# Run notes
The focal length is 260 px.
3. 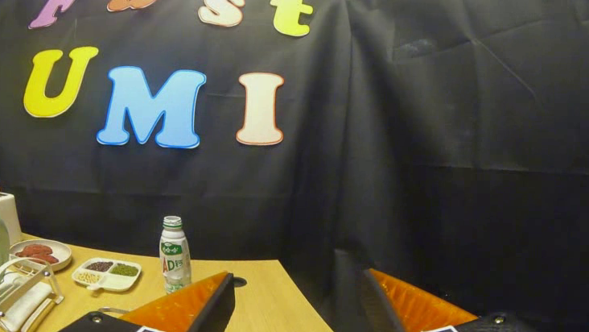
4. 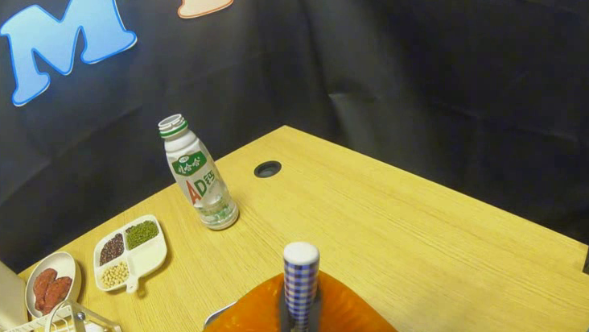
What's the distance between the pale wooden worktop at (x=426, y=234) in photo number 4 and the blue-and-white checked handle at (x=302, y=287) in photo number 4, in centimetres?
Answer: 25.5 centimeters
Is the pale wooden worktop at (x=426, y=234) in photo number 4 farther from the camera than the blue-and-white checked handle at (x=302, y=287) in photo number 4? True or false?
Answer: true
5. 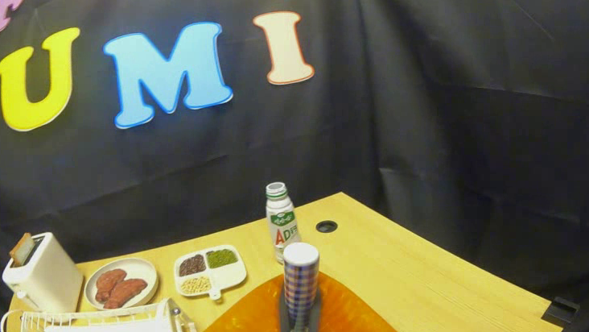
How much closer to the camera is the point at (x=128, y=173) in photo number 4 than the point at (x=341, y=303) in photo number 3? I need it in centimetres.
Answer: 20.3 centimeters
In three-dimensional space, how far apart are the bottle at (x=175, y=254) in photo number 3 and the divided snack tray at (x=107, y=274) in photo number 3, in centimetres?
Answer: 21.1 centimeters
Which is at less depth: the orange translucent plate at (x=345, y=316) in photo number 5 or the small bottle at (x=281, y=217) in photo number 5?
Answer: the orange translucent plate
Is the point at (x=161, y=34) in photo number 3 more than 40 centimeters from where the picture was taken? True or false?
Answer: true
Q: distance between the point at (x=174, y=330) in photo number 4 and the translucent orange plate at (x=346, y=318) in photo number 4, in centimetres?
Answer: 26.4 centimeters
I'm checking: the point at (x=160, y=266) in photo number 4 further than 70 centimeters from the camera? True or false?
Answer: false
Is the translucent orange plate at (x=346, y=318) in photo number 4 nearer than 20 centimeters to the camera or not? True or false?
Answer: true
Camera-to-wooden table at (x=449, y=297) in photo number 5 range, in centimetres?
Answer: 33.4 centimeters
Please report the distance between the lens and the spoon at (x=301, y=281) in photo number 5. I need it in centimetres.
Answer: 9.3 centimeters
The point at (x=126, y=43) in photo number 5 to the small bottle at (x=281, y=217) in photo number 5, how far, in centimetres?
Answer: 67.6 centimeters
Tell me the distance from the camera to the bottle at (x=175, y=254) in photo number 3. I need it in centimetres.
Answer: 43.3 centimeters
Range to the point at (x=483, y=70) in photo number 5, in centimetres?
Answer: 55.0 centimeters
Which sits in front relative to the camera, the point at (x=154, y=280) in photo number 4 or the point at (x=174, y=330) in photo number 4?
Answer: the point at (x=174, y=330) in photo number 4
